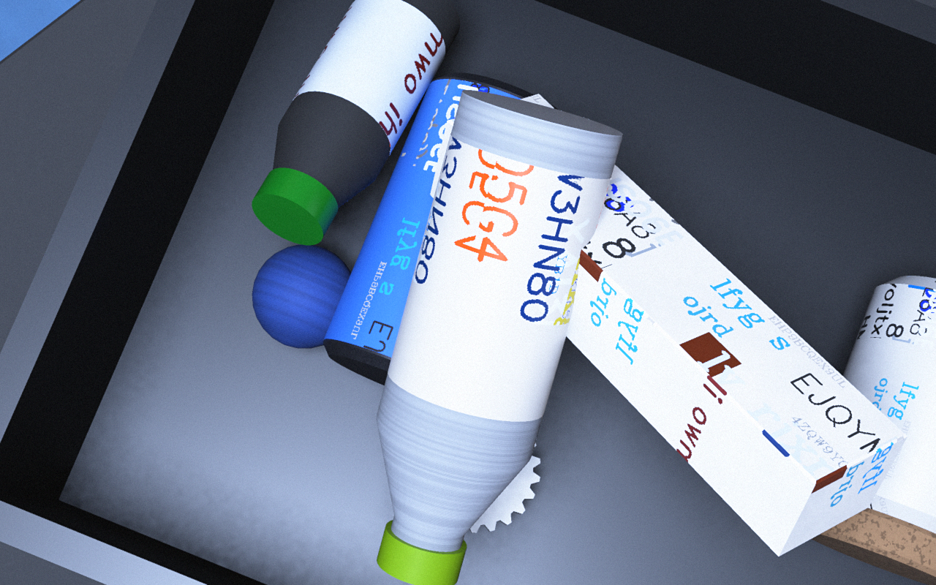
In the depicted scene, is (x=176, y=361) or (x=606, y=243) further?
(x=176, y=361)

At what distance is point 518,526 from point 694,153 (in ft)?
0.579

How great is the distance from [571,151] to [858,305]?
0.721 feet

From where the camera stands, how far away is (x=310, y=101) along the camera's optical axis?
0.627 metres

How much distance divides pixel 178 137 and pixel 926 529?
32.4cm

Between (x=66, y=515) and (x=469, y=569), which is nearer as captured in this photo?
(x=66, y=515)

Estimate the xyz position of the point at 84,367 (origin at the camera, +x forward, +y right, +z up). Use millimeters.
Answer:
(643, -150, -29)

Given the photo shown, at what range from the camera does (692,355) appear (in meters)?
0.522

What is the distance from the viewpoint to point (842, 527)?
62.4 centimetres

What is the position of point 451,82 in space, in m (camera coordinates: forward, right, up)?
(0.647, -0.006, 0.082)

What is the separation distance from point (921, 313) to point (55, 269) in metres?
0.324

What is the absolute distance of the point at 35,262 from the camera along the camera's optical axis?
2.304ft

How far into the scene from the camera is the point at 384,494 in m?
0.686

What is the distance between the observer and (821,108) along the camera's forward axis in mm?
709

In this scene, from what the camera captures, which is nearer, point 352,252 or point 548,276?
point 548,276

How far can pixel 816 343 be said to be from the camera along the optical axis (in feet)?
2.288

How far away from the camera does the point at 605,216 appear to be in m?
0.565
